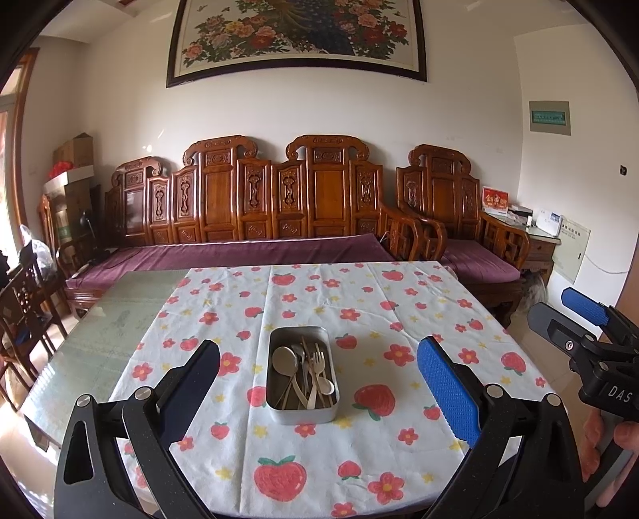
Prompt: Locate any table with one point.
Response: (119,319)

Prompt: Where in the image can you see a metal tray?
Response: (303,411)

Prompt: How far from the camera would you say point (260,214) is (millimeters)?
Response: 1481

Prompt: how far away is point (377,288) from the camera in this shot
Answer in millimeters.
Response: 776

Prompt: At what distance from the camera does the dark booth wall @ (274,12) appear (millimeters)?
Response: no dark booth wall in view

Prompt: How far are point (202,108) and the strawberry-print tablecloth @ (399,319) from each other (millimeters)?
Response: 1695

